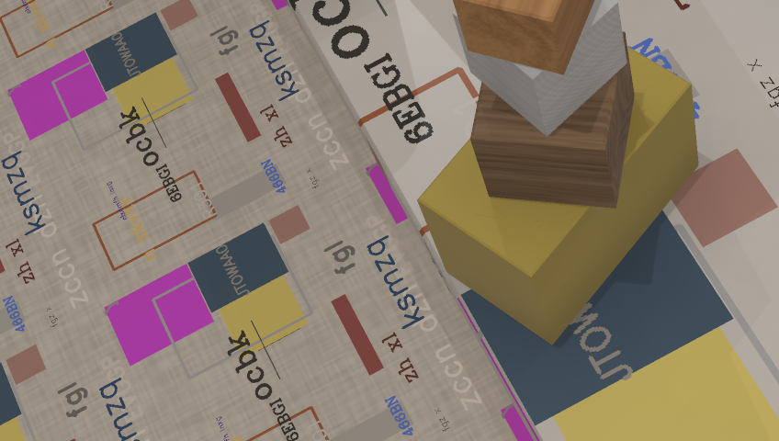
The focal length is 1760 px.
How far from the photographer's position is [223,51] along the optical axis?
1614mm

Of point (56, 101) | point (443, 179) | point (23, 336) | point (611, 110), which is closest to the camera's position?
point (611, 110)

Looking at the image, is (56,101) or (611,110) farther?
(56,101)

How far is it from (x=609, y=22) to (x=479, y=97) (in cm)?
6.3

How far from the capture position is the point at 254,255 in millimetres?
1515

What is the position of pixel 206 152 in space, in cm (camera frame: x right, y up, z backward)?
(-16.3, 6.1, -157.1)

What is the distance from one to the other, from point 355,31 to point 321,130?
715 millimetres

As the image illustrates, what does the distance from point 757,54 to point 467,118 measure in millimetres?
134

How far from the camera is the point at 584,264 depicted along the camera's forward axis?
2.392 feet

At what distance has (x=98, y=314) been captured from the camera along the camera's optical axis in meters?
1.52

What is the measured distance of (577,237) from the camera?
2.314 ft

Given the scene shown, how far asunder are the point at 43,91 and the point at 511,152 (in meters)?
1.04

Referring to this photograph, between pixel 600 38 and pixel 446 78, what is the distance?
0.636ft

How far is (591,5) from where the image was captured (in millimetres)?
624

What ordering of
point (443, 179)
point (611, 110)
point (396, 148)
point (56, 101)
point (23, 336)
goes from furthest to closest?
point (56, 101)
point (23, 336)
point (396, 148)
point (443, 179)
point (611, 110)

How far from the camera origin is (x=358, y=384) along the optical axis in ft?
4.74

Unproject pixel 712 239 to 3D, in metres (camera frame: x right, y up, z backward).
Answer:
(0.139, -0.008, -0.760)

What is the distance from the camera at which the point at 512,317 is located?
0.76m

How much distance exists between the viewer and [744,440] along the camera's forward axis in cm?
71.8

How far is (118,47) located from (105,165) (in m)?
0.12

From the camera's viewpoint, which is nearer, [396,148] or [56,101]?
[396,148]

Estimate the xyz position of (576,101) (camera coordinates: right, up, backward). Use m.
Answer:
(0.069, 0.044, -0.654)
